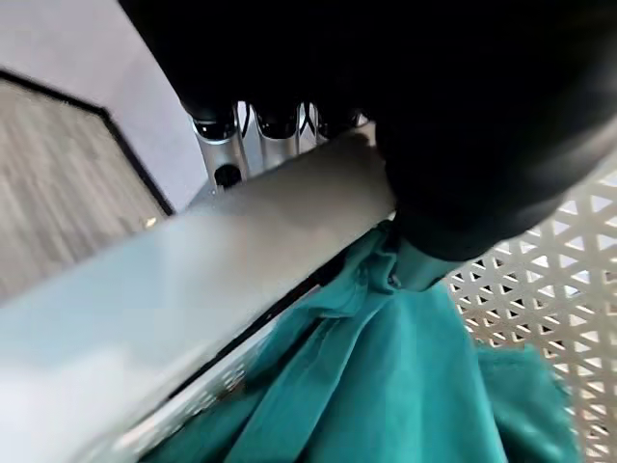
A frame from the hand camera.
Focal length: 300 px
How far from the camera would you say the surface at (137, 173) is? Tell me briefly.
From the lens, the surface at (137, 173) is about 121.4 centimeters away.
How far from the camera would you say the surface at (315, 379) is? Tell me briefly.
From the lens, the surface at (315, 379) is about 12.5 centimeters away.
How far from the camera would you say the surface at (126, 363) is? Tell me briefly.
From the lens, the surface at (126, 363) is about 7.2 centimeters away.
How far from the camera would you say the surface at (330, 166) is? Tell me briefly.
From the lens, the surface at (330, 166) is about 8.4 centimeters away.
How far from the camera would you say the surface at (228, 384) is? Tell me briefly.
From the lens, the surface at (228, 384) is about 12.8 centimeters away.
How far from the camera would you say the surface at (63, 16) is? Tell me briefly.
From the lens, the surface at (63, 16) is about 105.5 centimeters away.
